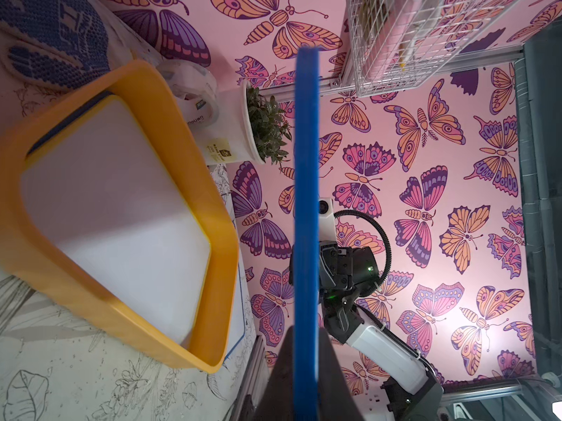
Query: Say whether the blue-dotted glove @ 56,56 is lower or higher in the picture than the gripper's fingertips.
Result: higher
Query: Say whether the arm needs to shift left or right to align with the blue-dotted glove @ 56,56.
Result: left
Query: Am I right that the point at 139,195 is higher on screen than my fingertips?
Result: yes
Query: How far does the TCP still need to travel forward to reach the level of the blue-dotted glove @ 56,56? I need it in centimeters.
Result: 20.9
